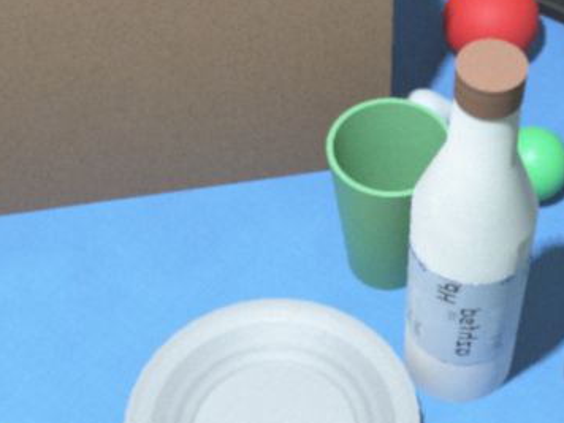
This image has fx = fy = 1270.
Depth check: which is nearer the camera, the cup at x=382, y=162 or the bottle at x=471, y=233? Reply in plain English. The closer one is the bottle.
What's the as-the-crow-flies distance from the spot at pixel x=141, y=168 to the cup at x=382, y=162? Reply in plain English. approx 6 inches
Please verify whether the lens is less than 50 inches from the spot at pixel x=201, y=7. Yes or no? yes
